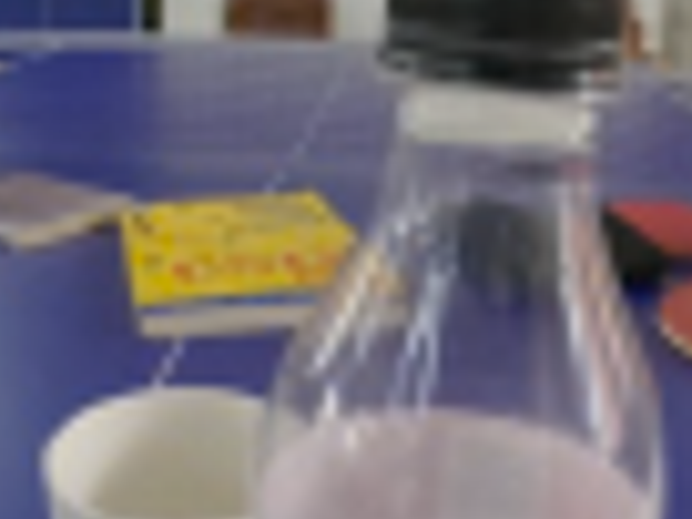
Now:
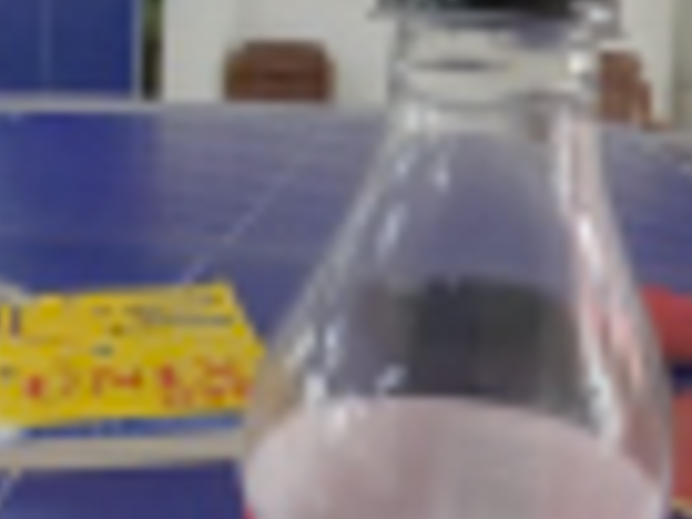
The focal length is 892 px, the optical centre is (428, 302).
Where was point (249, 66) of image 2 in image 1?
[249, 1]
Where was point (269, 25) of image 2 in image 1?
out of view
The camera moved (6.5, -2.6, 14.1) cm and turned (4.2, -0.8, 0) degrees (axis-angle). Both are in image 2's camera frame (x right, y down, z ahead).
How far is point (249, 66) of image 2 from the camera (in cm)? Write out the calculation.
In image 1: (249, 1)
Lens distortion: too large to triangulate
Depth by eye ≈ 562.1 cm
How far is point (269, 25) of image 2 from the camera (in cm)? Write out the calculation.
In image 1: out of view, so can't triangulate
Depth by eye ≈ 589.8 cm
